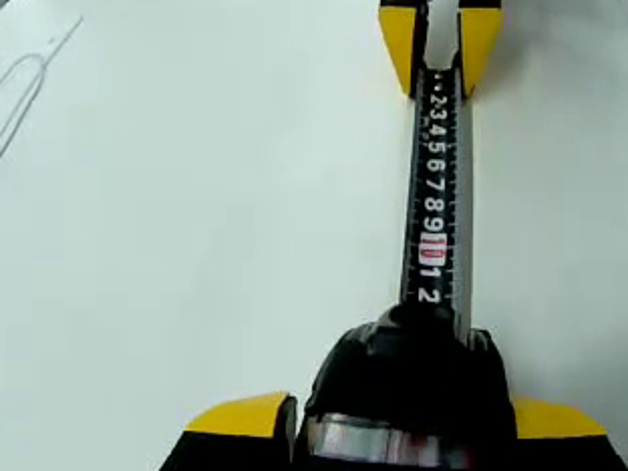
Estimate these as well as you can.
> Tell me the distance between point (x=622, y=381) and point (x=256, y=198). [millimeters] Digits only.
192
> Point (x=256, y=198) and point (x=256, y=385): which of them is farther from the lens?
point (x=256, y=198)
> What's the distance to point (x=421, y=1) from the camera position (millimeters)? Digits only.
196
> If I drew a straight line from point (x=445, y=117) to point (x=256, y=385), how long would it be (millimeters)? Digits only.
157
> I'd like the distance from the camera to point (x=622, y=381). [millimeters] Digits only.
131
